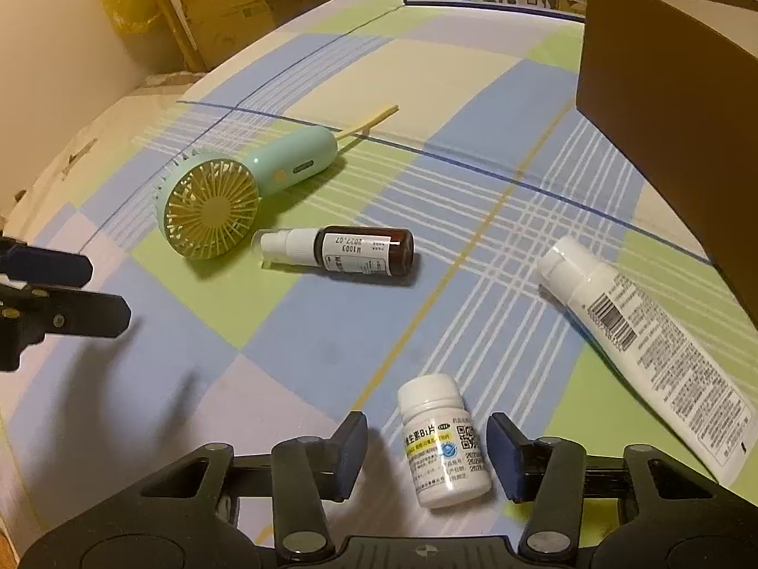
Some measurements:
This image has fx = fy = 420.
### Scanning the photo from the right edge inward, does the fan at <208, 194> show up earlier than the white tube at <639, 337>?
No

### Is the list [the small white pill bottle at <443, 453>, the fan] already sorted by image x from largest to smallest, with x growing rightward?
Yes

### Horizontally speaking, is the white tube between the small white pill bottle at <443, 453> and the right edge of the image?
Yes

